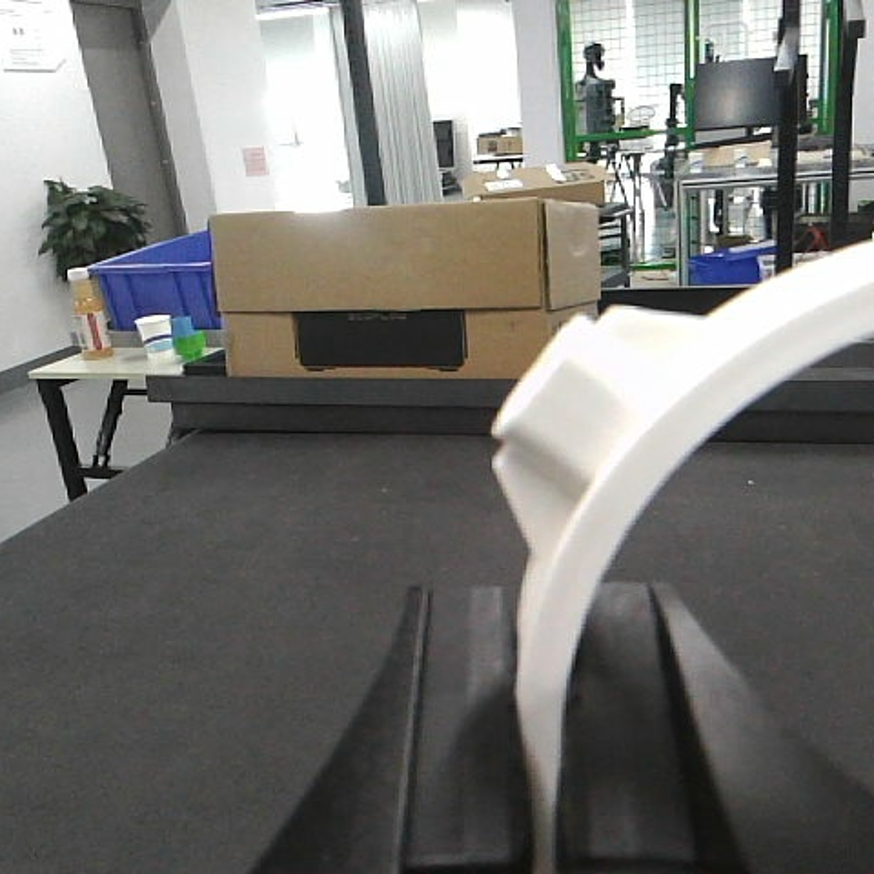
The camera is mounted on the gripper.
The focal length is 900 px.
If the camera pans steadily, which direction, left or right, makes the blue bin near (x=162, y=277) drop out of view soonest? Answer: Right.
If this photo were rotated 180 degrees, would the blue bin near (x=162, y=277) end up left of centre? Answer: No.
